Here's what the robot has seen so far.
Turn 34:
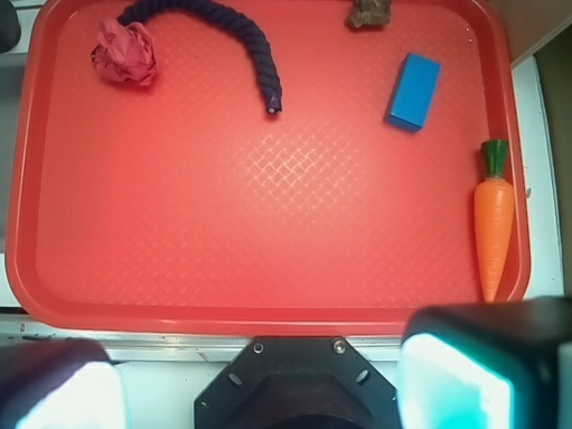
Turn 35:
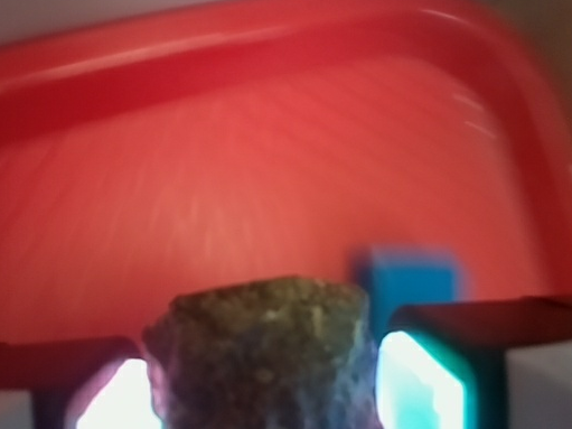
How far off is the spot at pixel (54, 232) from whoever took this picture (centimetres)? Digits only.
10.7

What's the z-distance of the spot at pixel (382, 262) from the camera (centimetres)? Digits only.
12.0

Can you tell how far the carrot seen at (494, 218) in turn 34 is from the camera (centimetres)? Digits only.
30.3

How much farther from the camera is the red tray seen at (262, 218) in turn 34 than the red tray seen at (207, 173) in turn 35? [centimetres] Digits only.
18.8

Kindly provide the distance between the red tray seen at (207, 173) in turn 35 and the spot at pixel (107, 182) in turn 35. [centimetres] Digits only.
3.2

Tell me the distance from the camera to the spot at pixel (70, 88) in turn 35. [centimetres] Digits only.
10.2

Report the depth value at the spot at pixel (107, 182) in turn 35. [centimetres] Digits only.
11.2

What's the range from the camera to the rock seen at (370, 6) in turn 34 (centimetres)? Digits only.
31.8

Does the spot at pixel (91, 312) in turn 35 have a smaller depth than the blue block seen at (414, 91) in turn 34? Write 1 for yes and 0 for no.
1

